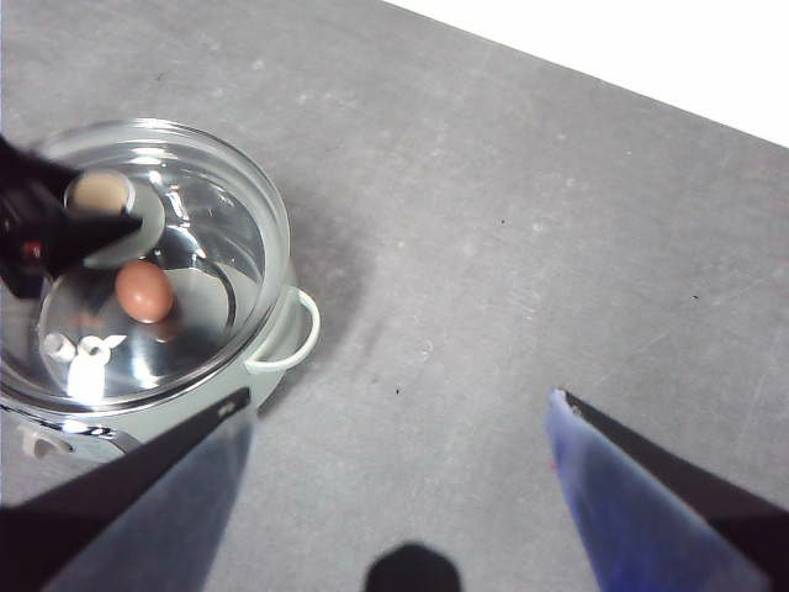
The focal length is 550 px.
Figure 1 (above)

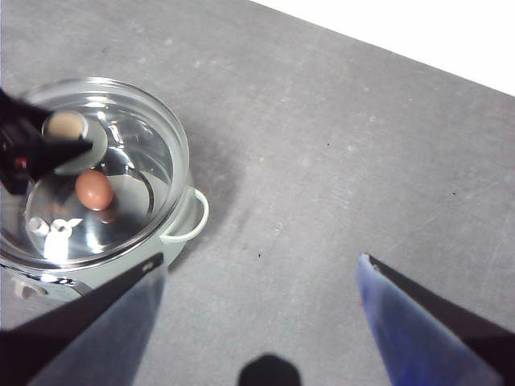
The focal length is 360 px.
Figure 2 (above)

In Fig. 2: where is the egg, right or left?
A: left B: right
A
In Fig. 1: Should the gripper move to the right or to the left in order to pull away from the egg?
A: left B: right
B
